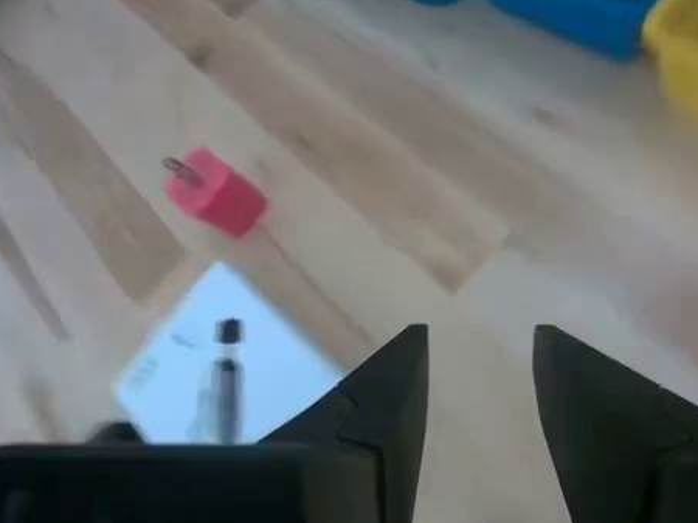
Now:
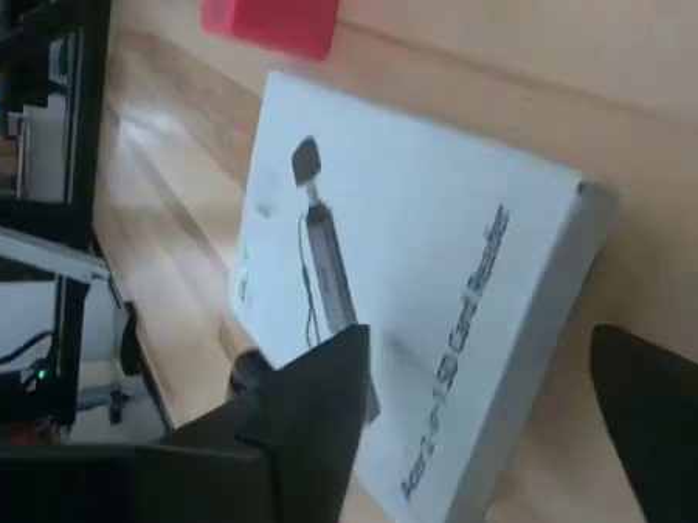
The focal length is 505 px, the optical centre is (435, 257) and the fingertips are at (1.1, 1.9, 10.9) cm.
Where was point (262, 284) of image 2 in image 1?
[157, 385]
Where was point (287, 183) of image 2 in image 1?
[205, 333]
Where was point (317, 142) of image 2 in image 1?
[243, 325]
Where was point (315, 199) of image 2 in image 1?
[231, 355]
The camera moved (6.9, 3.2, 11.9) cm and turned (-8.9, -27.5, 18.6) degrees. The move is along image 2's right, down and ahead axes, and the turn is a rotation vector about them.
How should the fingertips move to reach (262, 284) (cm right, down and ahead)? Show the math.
Same point in image 1: (157, 385)
Lens distortion: small
With the camera's turn undone = (157, 385) rotated by (8.9, 27.5, -18.6) degrees = (458, 329)
Shift in x = 458 − 262 = 196 px
Pixels from centre = 458 − 435 = 23 px
Depth = (focal length × move right − pixels from centre × move ahead) / shift = (505 × 6.9 − 23 × 11.9) / 196 = (3484.5 − 273.7) / 196 = 3210.8 / 196 = 16.4 cm
Right of the camera = (x − centre x) × depth / focal length = (262 − 435) × 16.4 / 505 = -5.6 cm
Down from the camera = (y − centre y) × depth / focal length = (284 − 257) × 16.4 / 505 = 0.9 cm
Offset = (right, down, depth) − fingertips = (-5.6, 0.9, 16.4) − (1.1, 1.9, 10.9) = (-6.7, -1.0, 5.5) cm
If I closed now, would that point be between the fingertips? no
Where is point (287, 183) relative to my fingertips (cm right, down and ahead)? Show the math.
Same point in image 1: (205, 333)
Lens distortion: small
With the camera's turn undone = (205, 333) rotated by (8.9, 27.5, -18.6) degrees = (480, 276)
Shift in x = 480 − 287 = 193 px
Pixels from centre = 480 − 435 = 45 px
Depth = (focal length × move right − pixels from centre × move ahead) / shift = (505 × 6.9 − 45 × 11.9) / 193 = (3484.5 − 535.5) / 193 = 2949 / 193 = 15.3 cm
Right of the camera = (x − centre x) × depth / focal length = (287 − 435) × 15.3 / 505 = -4.5 cm
Down from the camera = (y − centre y) × depth / focal length = (183 − 257) × 15.3 / 505 = -2.2 cm
Offset = (right, down, depth) − fingertips = (-4.5, -2.2, 15.3) − (1.1, 1.9, 10.9) = (-5.6, -4.1, 4.4) cm
If I closed now, would that point be between the fingertips? no
